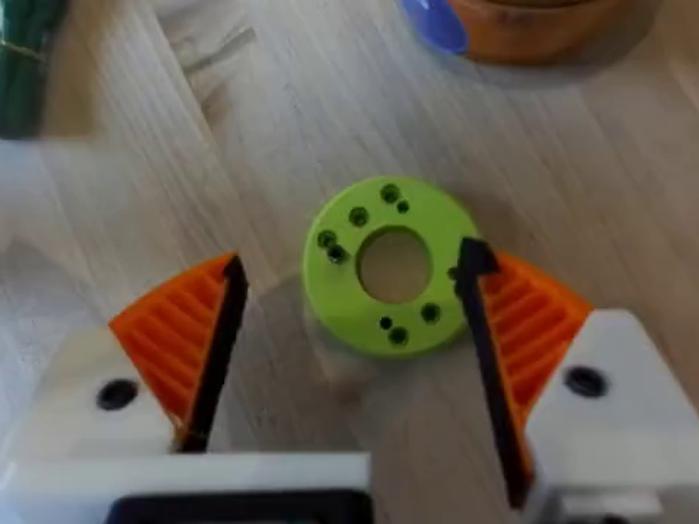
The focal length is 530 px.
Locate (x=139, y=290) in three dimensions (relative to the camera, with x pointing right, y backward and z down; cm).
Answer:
(-11.3, -28.5, 1.5)

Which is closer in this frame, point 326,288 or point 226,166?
point 326,288

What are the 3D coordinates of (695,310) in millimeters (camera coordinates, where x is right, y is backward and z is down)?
(178, -280, 25)

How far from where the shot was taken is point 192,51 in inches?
12.08

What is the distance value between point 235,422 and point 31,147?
19.4 centimetres

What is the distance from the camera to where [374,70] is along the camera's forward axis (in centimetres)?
30.4

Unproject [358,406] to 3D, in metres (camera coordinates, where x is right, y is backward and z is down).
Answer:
(0.005, -0.274, 0.074)

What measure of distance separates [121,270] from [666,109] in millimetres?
312

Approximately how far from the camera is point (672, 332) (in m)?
0.28

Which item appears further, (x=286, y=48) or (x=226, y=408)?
(x=286, y=48)

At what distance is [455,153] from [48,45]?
0.805 ft

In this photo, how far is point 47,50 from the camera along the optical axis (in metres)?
0.31

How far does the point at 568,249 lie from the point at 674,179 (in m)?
0.07

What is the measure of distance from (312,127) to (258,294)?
0.323ft

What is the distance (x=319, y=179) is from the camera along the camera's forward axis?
294 millimetres

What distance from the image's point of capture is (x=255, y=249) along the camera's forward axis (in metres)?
0.29

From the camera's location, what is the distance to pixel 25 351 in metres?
0.28

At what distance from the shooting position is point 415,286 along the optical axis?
27.6 centimetres

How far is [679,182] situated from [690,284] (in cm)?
5.5

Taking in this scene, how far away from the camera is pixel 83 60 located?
30.7cm
